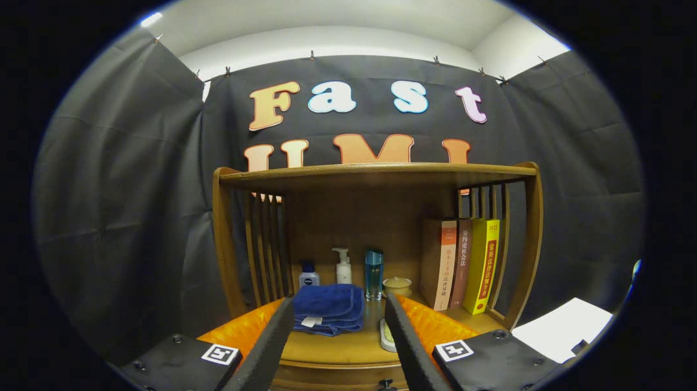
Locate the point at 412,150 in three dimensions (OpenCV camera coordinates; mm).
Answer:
(277, -227, 881)

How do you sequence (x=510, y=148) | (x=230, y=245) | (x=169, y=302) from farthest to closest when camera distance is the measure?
(x=510, y=148), (x=169, y=302), (x=230, y=245)

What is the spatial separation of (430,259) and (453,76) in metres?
1.212

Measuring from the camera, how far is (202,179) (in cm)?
89.1

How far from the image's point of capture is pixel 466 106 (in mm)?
933

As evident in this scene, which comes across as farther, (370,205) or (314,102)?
(314,102)

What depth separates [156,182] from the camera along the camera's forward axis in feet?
2.109

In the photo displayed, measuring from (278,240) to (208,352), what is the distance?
1.680ft

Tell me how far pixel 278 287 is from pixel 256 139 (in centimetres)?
77.5

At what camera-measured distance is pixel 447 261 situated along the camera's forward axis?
0.460m

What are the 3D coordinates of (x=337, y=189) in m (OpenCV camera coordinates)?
(-0.029, -0.018, 0.571)

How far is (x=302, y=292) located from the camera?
49.3cm

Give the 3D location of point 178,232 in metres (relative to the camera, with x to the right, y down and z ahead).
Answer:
(-0.760, 0.168, 0.715)

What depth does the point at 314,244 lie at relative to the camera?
24.72 inches

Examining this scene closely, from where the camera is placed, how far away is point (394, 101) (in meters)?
0.934

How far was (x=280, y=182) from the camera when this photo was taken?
357 mm

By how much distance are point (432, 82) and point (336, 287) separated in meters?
1.218

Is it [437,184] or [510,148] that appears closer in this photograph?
[437,184]

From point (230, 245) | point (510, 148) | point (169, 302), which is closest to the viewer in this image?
point (230, 245)

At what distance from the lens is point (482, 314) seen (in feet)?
1.247

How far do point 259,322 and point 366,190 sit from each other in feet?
1.835

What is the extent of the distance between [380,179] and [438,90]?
949mm

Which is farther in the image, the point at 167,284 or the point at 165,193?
the point at 165,193
